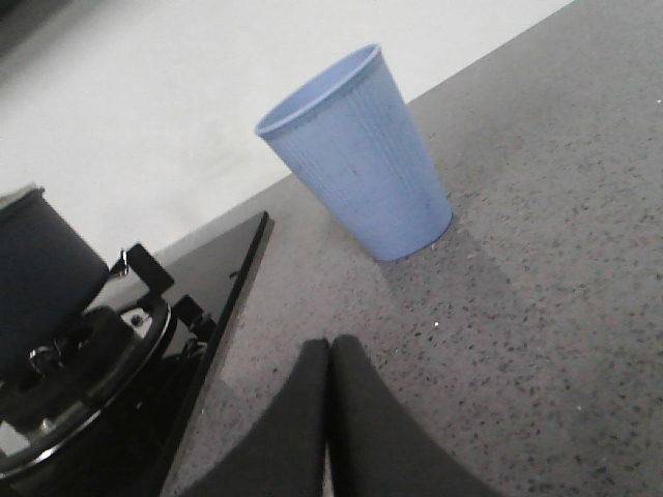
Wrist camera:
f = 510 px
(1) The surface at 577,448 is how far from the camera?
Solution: about 6.1 inches
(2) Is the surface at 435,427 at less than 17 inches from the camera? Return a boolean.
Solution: true
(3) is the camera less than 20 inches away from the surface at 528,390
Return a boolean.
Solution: true
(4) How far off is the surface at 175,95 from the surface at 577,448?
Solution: about 20.6 inches
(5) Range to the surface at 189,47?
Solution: about 21.4 inches
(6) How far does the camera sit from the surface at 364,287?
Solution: about 11.7 inches
